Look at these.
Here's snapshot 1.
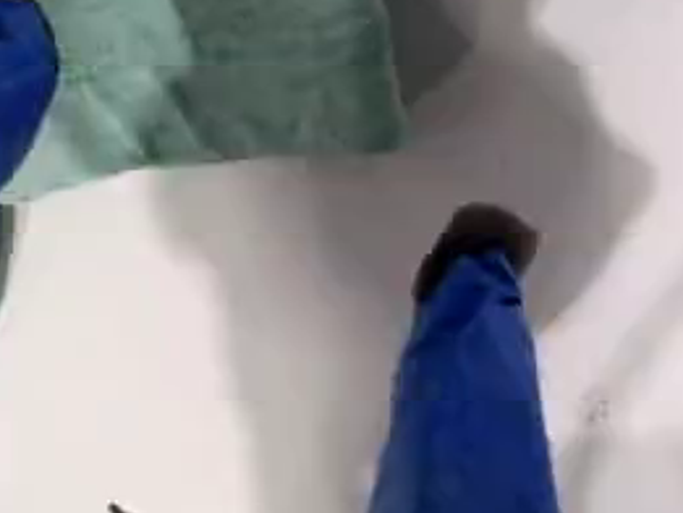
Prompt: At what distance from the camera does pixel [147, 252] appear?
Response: Around 9.5 in.

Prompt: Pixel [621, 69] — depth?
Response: Around 7.5 in.

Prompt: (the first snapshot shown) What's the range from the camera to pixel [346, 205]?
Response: Around 8.7 in.

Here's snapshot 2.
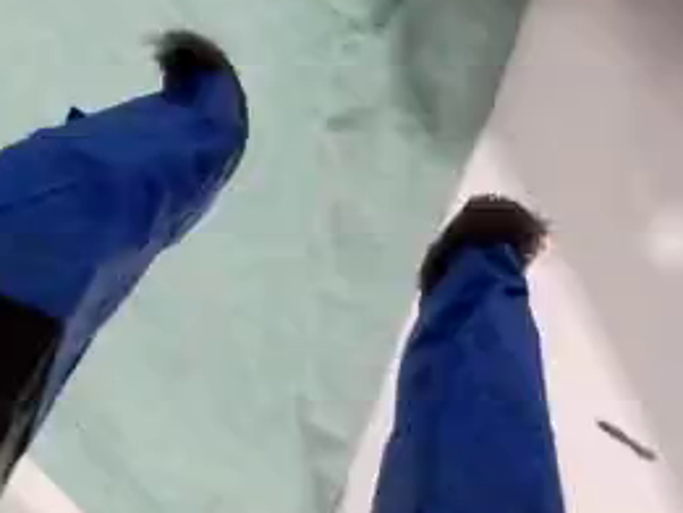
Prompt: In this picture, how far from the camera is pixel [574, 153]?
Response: Around 10.6 in.

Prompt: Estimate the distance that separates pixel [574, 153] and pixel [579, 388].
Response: Around 2.2 in.

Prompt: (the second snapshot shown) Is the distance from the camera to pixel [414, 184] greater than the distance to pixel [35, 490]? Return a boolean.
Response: False

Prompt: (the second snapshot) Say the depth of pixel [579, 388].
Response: Around 11.3 in.

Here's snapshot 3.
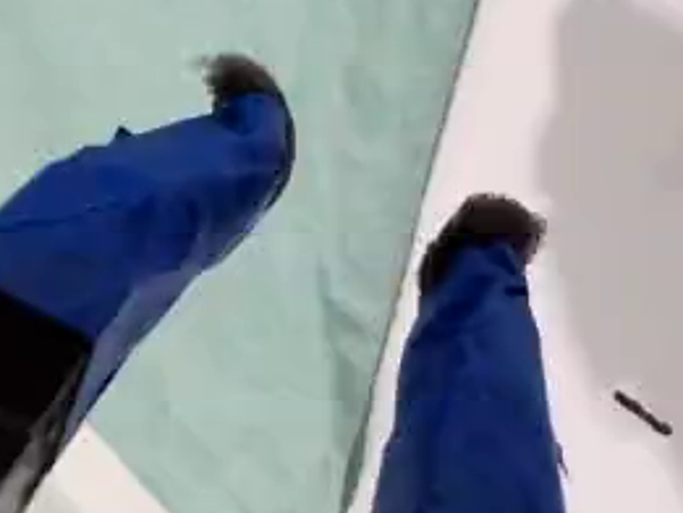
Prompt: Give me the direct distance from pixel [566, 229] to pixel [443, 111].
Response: Around 1.7 in.

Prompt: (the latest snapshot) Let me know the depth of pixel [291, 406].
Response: Around 13.6 in.

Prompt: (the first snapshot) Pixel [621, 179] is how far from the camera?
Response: Around 7.7 in.

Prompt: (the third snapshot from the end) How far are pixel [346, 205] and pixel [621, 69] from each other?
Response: Around 2.2 in.

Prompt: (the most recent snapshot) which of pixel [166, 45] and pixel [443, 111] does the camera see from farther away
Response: Pixel [166, 45].

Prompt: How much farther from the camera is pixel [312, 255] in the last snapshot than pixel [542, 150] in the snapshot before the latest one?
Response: 2.3 in.

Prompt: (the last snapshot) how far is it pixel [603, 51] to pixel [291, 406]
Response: Around 5.1 in.

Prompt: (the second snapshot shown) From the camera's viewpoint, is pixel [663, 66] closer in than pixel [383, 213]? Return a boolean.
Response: True

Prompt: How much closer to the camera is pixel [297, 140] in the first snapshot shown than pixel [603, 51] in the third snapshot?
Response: 2.5 in.

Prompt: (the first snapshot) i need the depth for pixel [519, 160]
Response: Around 8.0 in.

